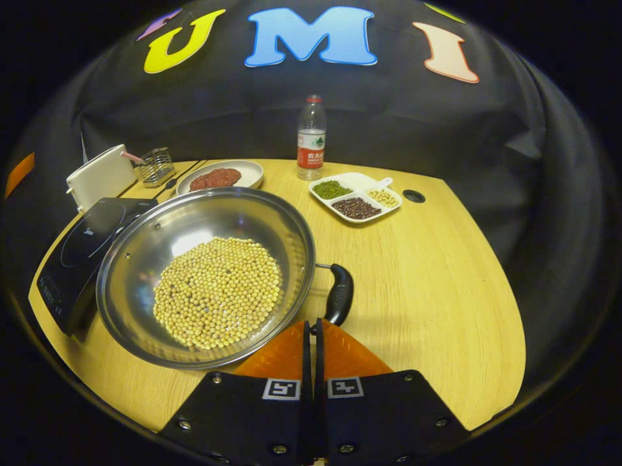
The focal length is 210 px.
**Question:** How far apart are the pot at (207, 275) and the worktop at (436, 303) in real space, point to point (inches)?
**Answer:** 11.3

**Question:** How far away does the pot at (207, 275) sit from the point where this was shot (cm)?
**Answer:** 22.5

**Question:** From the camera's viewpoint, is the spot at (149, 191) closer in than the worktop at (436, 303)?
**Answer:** Nope

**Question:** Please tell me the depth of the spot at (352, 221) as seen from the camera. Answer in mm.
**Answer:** 320

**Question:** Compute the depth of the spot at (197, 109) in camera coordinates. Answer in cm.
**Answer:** 44.7

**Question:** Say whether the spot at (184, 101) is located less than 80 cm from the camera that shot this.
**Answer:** Yep

